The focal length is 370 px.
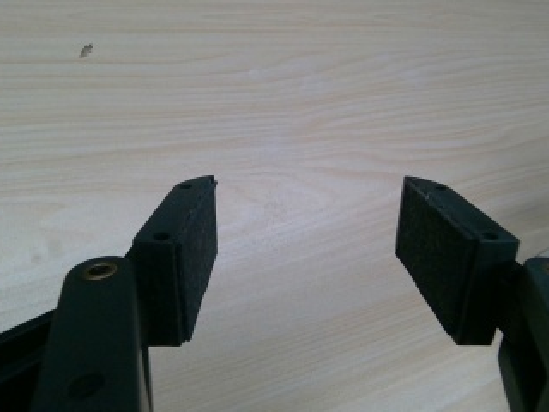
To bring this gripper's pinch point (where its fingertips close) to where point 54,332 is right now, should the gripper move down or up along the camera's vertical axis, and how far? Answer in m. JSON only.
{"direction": "down", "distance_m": 0.024}

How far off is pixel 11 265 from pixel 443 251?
0.184 meters

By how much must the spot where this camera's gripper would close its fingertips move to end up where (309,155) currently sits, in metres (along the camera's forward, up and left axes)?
(0.145, 0.030, -0.016)

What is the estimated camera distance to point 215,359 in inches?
6.76

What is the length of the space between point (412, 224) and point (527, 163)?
0.258m

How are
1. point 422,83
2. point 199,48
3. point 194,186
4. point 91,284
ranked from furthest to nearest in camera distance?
point 422,83, point 199,48, point 194,186, point 91,284

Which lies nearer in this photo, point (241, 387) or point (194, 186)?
point (194, 186)

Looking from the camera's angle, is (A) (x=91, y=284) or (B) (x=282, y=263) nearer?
(A) (x=91, y=284)

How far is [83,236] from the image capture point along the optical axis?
0.189m

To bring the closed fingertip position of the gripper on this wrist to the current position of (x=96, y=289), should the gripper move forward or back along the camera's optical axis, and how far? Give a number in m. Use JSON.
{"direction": "back", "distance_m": 0.038}

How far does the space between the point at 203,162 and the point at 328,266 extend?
98mm

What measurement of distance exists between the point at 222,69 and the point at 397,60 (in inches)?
6.56

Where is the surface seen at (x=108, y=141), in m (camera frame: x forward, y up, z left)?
(0.222, 0.038, 0.098)

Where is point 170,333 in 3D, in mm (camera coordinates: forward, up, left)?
(82, -28, 23)

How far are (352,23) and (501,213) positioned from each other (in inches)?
8.77

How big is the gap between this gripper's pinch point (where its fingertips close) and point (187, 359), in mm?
107

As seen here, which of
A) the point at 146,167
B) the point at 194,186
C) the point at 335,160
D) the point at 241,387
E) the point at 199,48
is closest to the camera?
the point at 194,186

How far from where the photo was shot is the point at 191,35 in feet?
0.956

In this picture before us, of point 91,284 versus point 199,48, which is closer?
point 91,284

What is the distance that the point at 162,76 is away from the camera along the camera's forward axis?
10.26 inches

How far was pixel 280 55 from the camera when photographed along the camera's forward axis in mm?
303

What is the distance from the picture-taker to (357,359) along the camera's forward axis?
0.608 feet

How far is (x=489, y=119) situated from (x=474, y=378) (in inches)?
9.05

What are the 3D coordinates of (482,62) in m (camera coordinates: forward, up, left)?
(0.375, 0.147, -0.215)

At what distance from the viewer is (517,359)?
2.80 inches

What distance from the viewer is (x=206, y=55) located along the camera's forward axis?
0.283 meters

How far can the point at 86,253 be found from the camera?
0.185 m
